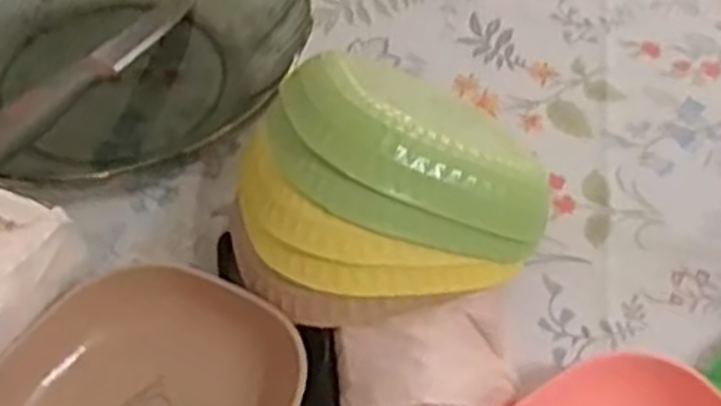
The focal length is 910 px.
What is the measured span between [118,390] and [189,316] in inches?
1.80

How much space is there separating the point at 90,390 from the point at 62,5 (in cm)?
29.7

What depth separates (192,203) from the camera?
0.522m

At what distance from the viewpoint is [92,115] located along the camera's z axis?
1.914 ft

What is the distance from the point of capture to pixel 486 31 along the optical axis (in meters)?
0.606

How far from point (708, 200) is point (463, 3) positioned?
21.6 cm

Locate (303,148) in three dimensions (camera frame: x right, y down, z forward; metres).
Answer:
(-0.024, -0.025, 0.410)

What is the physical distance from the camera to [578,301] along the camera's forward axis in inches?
18.90

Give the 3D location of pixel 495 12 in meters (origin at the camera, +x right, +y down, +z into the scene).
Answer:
(0.094, -0.131, 0.616)

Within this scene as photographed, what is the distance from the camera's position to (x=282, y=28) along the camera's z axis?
561mm

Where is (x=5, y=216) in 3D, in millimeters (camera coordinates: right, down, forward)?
(-164, 6, 446)

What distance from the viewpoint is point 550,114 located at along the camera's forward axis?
56.1 centimetres

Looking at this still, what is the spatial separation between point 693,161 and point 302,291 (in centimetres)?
26.4

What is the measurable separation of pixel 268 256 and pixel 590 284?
0.580ft

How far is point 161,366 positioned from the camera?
0.448 m

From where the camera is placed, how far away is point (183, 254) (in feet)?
1.662

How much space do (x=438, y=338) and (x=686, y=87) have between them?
10.80 inches

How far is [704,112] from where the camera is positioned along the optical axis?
1.830 ft
